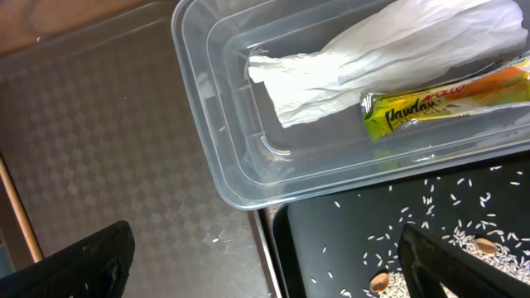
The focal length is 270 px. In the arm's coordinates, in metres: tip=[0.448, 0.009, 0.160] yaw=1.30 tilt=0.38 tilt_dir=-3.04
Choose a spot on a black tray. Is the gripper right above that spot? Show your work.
Black tray: pixel (348, 240)
Going straight down, the gripper lands at: (279, 199)
Offset right in the picture: about 0.057 m
Offset up in the picture: about -0.065 m
Picture right, in the arm's axes = (cos(yaw), sin(yaw)) = (cos(1.30), sin(1.30)) = (0.267, 0.964)
Picture up, in the arm's axes = (-sin(yaw), cos(yaw)) = (-0.964, 0.267)
Move = offset right * picture right + offset up * picture up = 0.057 * (0.267, 0.964) + (-0.065) * (-0.964, 0.267) = (0.078, 0.038) m
Goal = tip + move = (0.448, 0.009) + (0.078, 0.038) = (0.526, 0.047) m
Length of the move = sqrt(0.078^2 + 0.038^2) = 0.087 m
Lined up (within 0.02 m)? 0.087 >= 0.02, so no
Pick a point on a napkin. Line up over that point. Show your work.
Napkin: pixel (373, 50)
Going straight down, the gripper lands at: (279, 199)
Offset right in the picture: about 0.068 m
Offset up in the picture: about 0.105 m
Picture right, in the arm's axes = (cos(yaw), sin(yaw)) = (cos(1.30), sin(1.30)) = (0.267, 0.964)
Picture up, in the arm's axes = (-sin(yaw), cos(yaw)) = (-0.964, 0.267)
Move = offset right * picture right + offset up * picture up = 0.068 * (0.267, 0.964) + 0.105 * (-0.964, 0.267) = (-0.083, 0.094) m
Goal = tip + move = (0.448, 0.009) + (-0.083, 0.094) = (0.365, 0.103) m
Length of the move = sqrt((-0.083)^2 + 0.094^2) = 0.125 m
Lined up before moving (within 0.02 m)? 0.125 >= 0.02, so no
